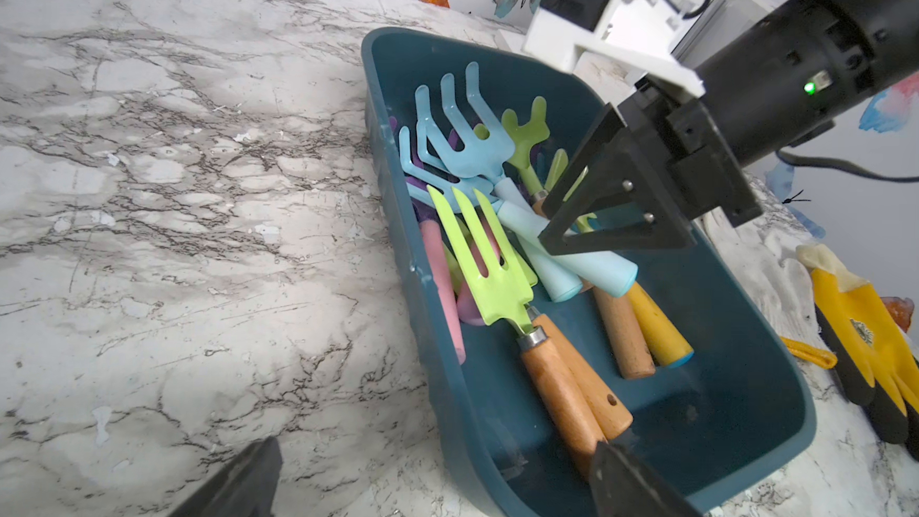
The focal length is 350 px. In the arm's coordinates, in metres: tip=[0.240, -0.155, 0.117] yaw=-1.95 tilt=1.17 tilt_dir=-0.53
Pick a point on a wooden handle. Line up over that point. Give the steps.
Wooden handle: at (612, 415)
Spot straight below the gripper: (366, 501)
Gap right in the picture ≈ 0.132 m
Gap up in the picture ≈ 0.040 m
Picture right, in the arm's axes = (cos(yaw), sin(yaw)) = (cos(-1.95), sin(-1.95)) = (-0.370, -0.929)
Picture up, in the arm's axes = (-sin(yaw), cos(yaw)) = (0.929, -0.370)
Move = gap right × picture right + gap up × picture up = 0.132 × (-0.370, -0.929) + 0.040 × (0.929, -0.370) = (-0.012, -0.137) m
New position = tip + move = (0.240, -0.155) + (-0.012, -0.137) = (0.228, -0.292) m
Distance to move = √((-0.012)² + (-0.137)²) = 0.138 m
Lined up before the move (within 0.02 m)? 0.138 ≥ 0.02, so no
